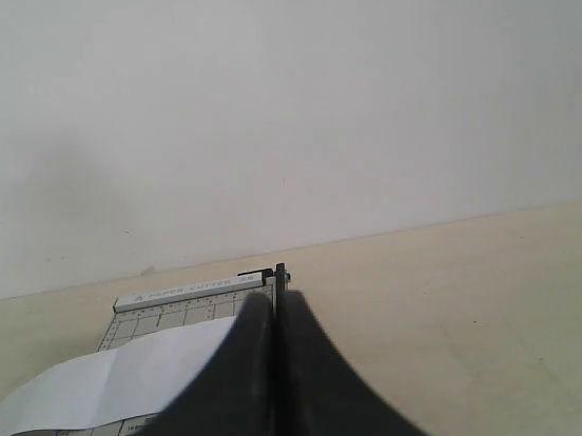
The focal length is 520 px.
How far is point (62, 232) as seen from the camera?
70.6cm

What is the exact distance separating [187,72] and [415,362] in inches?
16.13

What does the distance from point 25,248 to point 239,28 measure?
1.375ft

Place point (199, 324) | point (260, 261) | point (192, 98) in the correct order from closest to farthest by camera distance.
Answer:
point (199, 324) → point (192, 98) → point (260, 261)

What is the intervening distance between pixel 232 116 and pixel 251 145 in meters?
0.04

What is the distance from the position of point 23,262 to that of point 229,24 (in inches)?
17.11

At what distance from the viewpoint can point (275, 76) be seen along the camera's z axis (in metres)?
0.62

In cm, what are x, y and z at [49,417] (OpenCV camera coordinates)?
(-19.9, 16.3, 43.8)

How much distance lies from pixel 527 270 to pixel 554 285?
0.04 meters

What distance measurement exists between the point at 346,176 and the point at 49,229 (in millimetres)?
407

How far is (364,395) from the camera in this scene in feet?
0.26

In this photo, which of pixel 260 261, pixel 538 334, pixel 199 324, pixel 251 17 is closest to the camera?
pixel 538 334

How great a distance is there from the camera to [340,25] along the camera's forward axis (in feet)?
1.96

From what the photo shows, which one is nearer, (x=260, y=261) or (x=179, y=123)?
(x=179, y=123)

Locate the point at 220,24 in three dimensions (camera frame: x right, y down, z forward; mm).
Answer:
(-82, -226, 595)

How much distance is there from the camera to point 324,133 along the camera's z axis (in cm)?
65.3

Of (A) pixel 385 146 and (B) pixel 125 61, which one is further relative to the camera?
(A) pixel 385 146

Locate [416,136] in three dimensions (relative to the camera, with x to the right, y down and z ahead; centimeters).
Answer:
(15.8, -10.3, 65.6)

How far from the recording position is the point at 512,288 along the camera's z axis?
21.54 inches

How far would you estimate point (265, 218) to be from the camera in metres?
0.70

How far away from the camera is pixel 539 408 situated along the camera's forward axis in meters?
0.41

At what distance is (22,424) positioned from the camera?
16.89 inches

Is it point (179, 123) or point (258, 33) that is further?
point (179, 123)
